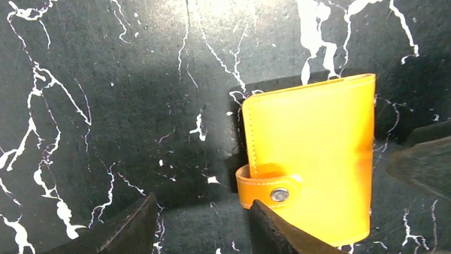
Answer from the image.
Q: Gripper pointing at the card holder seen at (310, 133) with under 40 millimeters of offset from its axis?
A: No
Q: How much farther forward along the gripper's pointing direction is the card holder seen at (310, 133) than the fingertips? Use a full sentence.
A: Looking down the gripper's axis, the fingertips are behind the card holder seen at (310, 133) by 37 millimeters.
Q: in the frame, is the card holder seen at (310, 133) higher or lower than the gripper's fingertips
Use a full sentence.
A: In the frame, the card holder seen at (310, 133) appears higher than the gripper's fingertips.
